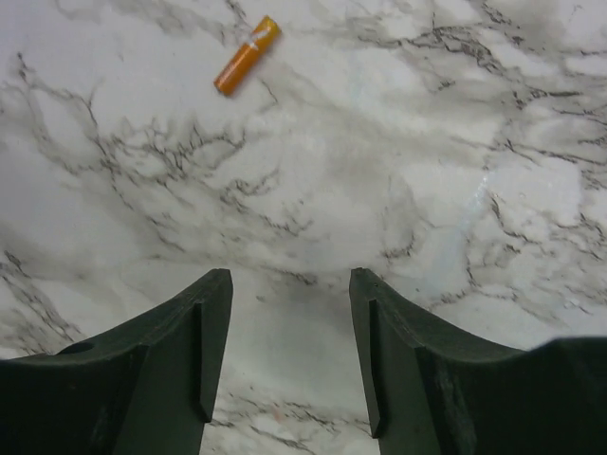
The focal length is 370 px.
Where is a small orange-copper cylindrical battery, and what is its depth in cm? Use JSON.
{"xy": [266, 32], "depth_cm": 18.1}
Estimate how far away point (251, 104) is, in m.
0.19
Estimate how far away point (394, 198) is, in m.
0.19
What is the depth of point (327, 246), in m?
0.20
